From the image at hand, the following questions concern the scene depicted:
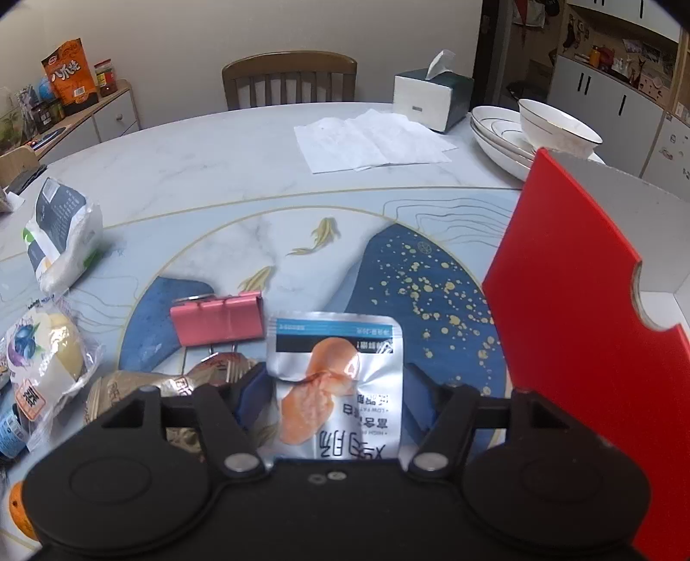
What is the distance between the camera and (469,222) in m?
0.26

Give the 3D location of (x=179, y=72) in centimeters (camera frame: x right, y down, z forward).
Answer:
(-55.2, -77.5, 81.9)

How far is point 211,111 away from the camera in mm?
967

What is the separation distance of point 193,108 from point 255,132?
0.83 m

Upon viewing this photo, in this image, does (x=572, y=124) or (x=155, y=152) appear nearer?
(x=572, y=124)

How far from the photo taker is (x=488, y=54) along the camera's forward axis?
206.4 cm

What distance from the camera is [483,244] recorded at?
243mm

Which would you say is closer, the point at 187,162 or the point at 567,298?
the point at 567,298

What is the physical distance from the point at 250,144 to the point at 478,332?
337 mm

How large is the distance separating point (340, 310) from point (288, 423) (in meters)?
0.09

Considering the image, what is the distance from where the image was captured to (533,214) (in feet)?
0.47

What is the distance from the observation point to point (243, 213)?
0.864 feet

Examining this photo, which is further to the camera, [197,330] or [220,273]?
[220,273]

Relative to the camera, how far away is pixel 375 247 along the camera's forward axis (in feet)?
0.78

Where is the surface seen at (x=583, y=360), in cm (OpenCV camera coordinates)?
(10.4, 2.8, 10.5)

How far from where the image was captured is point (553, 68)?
1535mm

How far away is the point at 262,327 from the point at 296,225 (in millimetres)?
105
